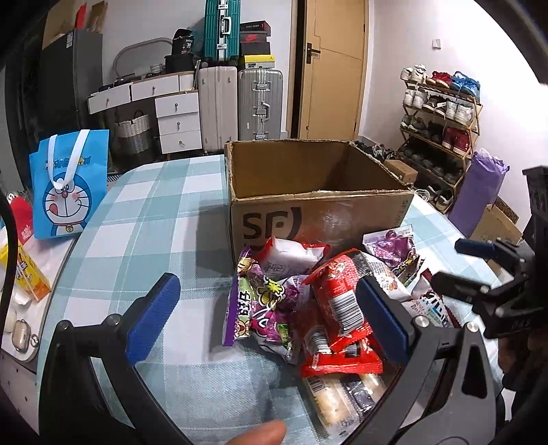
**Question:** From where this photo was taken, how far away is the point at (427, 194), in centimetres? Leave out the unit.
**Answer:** 139.5

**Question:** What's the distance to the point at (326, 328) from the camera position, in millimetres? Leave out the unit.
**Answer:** 157

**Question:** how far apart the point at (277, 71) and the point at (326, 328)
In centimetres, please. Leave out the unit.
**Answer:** 199.9

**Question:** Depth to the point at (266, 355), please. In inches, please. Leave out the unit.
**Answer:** 7.5

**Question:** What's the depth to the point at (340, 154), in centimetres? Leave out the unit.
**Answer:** 36.9

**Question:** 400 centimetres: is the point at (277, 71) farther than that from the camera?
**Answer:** no

